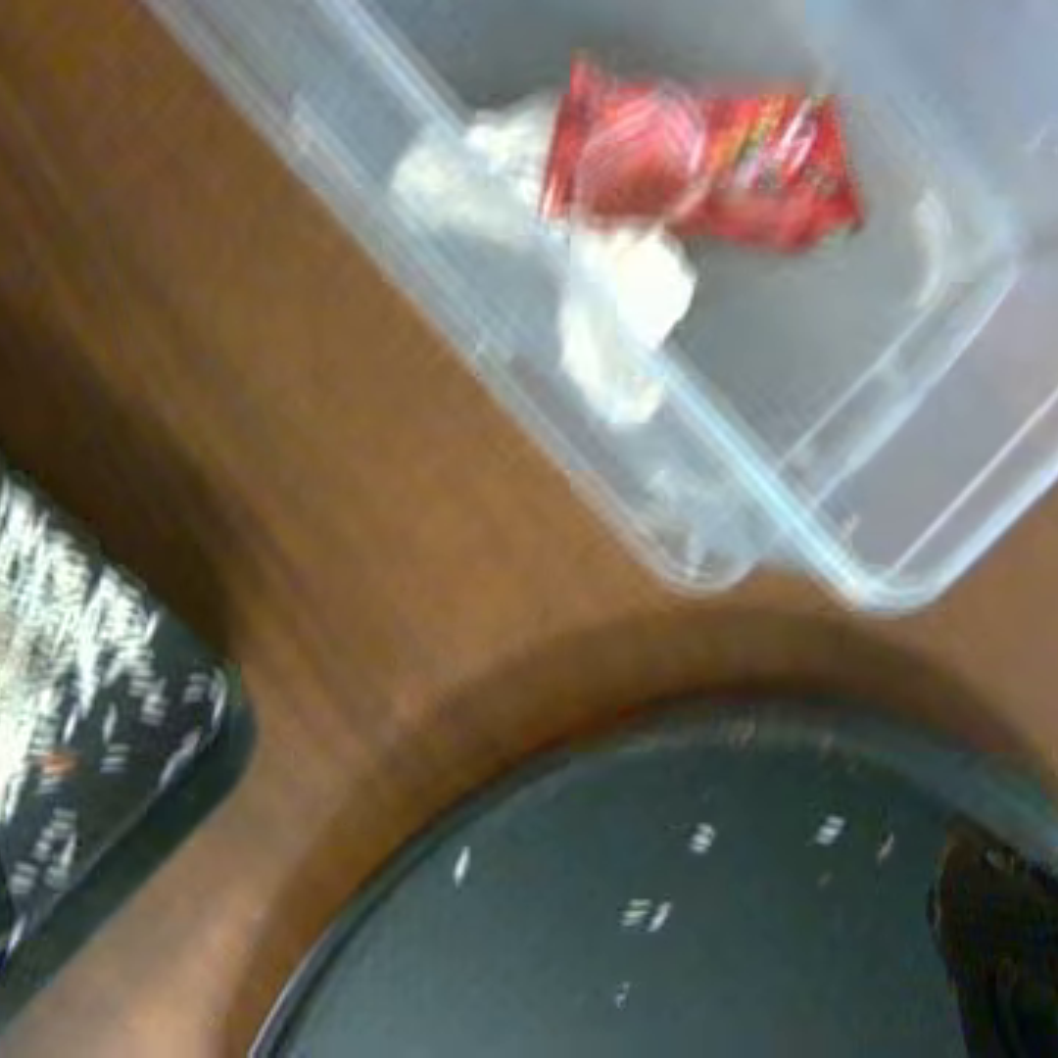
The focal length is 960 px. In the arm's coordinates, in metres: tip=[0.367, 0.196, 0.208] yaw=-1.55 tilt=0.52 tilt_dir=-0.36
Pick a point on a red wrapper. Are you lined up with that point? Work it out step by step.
Red wrapper: at (715, 163)
Going straight down, the gripper lands at: (336, 651)
Offset right in the image ≈ 0.121 m
Offset up in the image ≈ 0.163 m
Image right, in the arm's axes = (cos(yaw), sin(yaw)) = (cos(-1.55), sin(-1.55)) = (0.021, -1.000)
Image up, in the arm's axes = (-sin(yaw), cos(yaw)) = (1.000, 0.021)
Move = offset right × image right + offset up × image up = 0.121 × (0.021, -1.000) + 0.163 × (1.000, 0.021) = (0.166, -0.118) m
Target = tip + move = (0.367, 0.196) + (0.166, -0.118) = (0.533, 0.078) m
Length of the move = √(0.166² + (-0.118)²) = 0.204 m
Lined up (within 0.02 m)? 0.204 ≥ 0.02, so no
